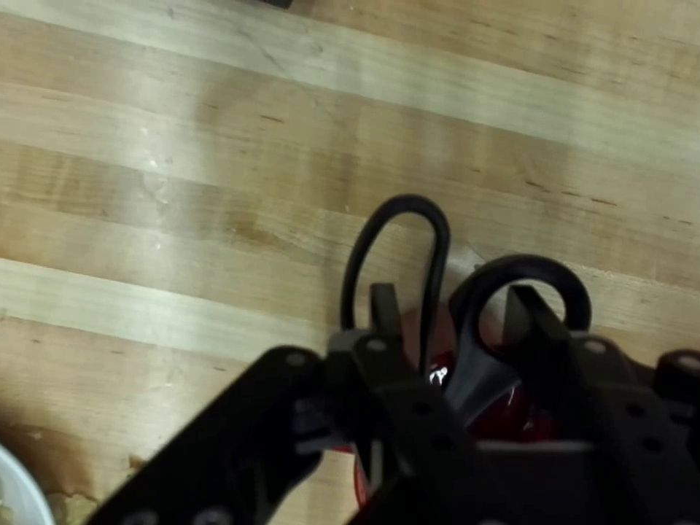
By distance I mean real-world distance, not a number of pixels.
Q1. Measure point (383, 311) to point (95, 91), straight line.
A1. about 17.2 centimeters

Q2. Point (383, 311): more than 30 centimeters from the lens or not?
A2. no

Q3. Tell me which of point (511, 327) and point (95, 91) sits nearer to the lens.
A3. point (511, 327)

Q4. Which has the larger distance to the camera, point (426, 383) or point (354, 241)?
A4. point (354, 241)

